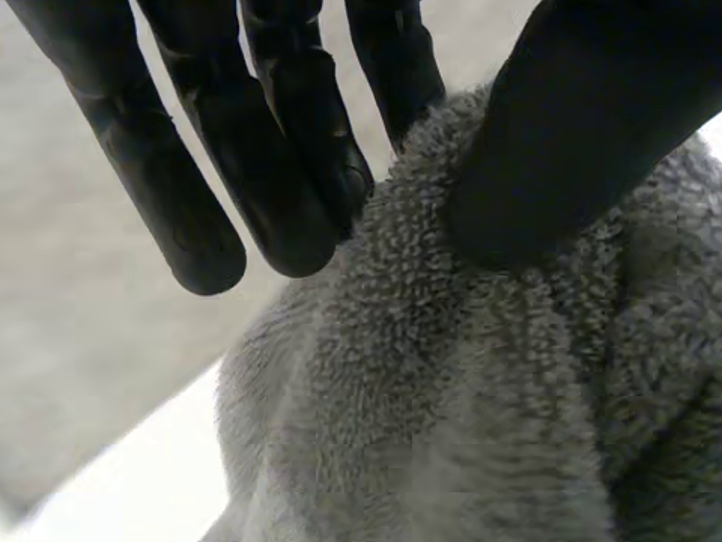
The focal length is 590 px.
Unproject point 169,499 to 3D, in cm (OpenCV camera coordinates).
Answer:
(-16.2, 19.3, 49.6)

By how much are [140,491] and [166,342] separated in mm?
193

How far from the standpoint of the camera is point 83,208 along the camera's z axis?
2.103 ft

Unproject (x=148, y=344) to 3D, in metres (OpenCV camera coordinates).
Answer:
(-0.248, 0.085, 0.688)

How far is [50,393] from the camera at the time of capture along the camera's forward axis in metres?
0.668

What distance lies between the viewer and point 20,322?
2.114 ft

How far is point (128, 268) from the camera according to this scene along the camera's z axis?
0.667 m

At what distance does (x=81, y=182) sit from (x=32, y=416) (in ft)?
0.891

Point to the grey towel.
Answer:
(483, 456)

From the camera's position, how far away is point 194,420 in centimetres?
60.9

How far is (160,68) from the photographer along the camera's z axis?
2.077 ft

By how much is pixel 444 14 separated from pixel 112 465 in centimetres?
65.1

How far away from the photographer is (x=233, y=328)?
2.343ft

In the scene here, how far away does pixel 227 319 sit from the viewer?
709 millimetres

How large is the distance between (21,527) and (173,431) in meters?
0.213
